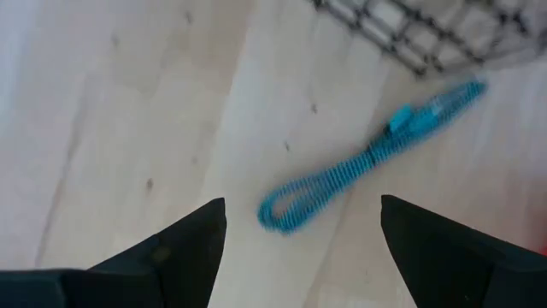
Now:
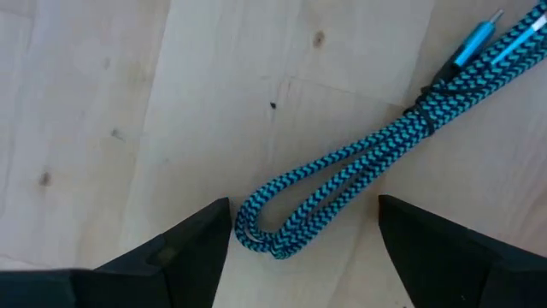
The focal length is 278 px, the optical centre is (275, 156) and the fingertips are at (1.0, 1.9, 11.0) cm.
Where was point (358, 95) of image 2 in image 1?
[336, 139]
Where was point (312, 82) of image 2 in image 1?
[310, 131]
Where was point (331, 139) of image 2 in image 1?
[319, 162]
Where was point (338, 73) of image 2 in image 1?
[324, 126]
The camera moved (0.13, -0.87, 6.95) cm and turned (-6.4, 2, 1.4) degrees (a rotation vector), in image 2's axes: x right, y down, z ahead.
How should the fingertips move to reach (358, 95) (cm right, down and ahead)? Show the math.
In image 1: (336, 139)
Lens distortion: small
Without the rotation = (336, 139) rotated by (6.4, -2, -1.4) degrees = (326, 106)
Parallax in x = 326 - 358 = -32 px
Pixels from centre = 326 - 275 = 51 px
Depth = (focal length · move right - pixels from centre · move ahead) / parallax = (278 · 0.13 - 51 · 6.95) / (-32) = (36.14 - 354.45) / (-32) = -318.31 / (-32) = 9.9 cm
Right of the camera = (x - centre x) · depth / focal length = (358 - 275) · 9.9 / 278 = 3.0 cm
Down from the camera = (y - centre y) · depth / focal length = (95 - 156) · 9.9 / 278 = -2.2 cm
From the fingertips = (right, down, depth) - fingertips = (3.0, -2.2, 9.9) - (1.0, 1.9, 11.0) = (2.0, -4.1, -1.1) cm
Would closing now pinch that exact spot? no
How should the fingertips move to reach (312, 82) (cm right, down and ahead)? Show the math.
In image 1: (310, 131)
Lens distortion: small
Without the rotation = (310, 131) rotated by (6.4, -2, -1.4) degrees = (300, 99)
Parallax in y = 99 - 82 = 17 px
Pixels from centre = 99 - 156 = -57 px
Depth = (focal length · move down - pixels from centre · move ahead) / parallax = (278 · (-0.87) - (-57) · 6.95) / 17 = (-241.86 - (-396.15)) / 17 = 154.29 / 17 = 9.1 cm
Right of the camera = (x - centre x) · depth / focal length = (312 - 275) · 9.1 / 278 = 1.2 cm
Down from the camera = (y - centre y) · depth / focal length = (82 - 156) · 9.1 / 278 = -2.4 cm
From the fingertips = (right, down, depth) - fingertips = (1.2, -2.4, 9.1) - (1.0, 1.9, 11.0) = (0.2, -4.3, -1.9) cm
Would closing now pinch that exact spot? no
